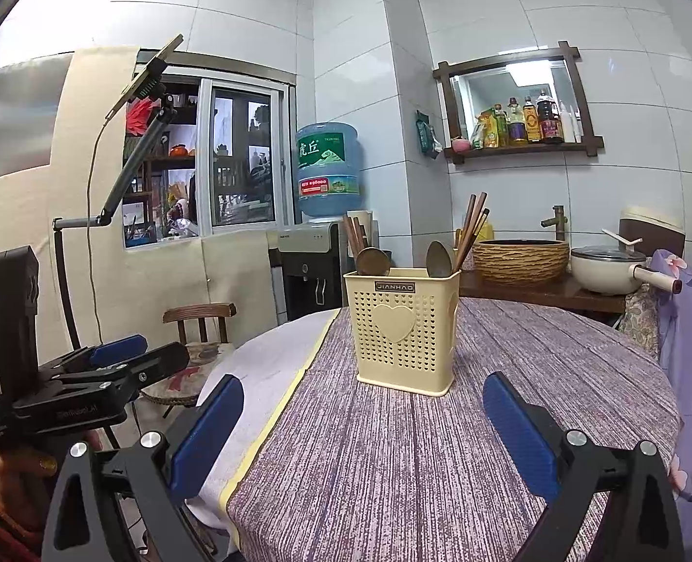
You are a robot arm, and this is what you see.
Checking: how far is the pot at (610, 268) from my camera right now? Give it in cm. 59.1
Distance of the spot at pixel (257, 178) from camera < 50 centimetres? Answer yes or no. No.
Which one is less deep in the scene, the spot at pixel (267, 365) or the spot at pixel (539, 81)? spot at pixel (267, 365)
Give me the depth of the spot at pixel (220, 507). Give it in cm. 18.3
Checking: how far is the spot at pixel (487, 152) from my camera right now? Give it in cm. 114.7
